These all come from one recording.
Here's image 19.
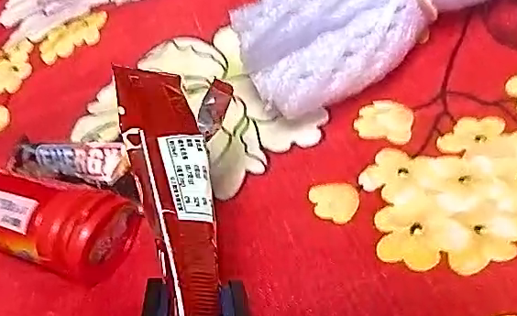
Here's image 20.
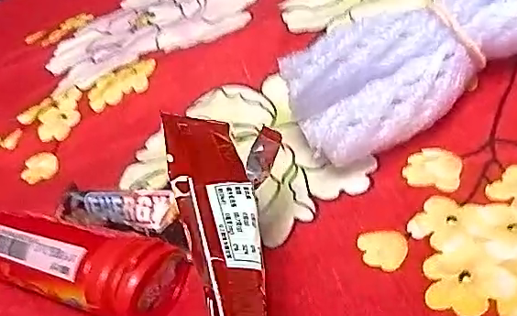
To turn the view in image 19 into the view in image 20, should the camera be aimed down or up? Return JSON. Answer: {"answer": "up"}
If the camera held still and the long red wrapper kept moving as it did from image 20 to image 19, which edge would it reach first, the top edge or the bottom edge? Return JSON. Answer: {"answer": "the top edge"}
